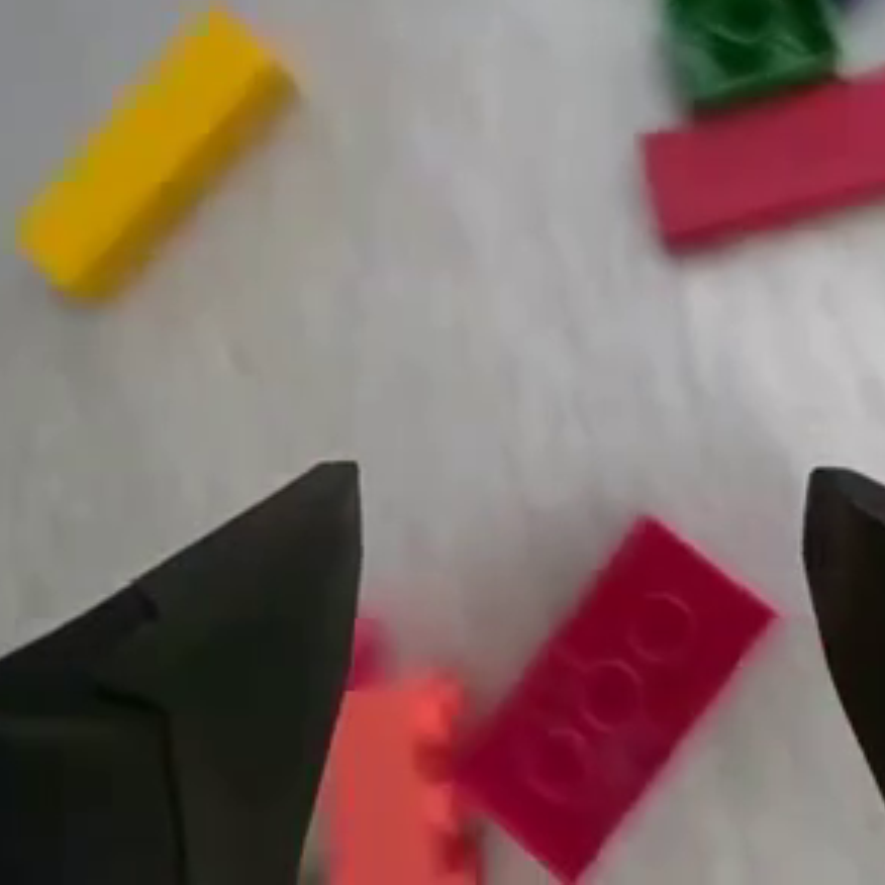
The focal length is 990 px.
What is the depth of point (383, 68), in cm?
24.3
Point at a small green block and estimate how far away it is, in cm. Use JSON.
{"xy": [747, 1], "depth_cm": 20.7}
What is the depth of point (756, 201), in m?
0.20
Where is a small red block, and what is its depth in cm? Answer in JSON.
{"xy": [644, 653], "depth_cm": 18.5}
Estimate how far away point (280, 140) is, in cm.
24.6
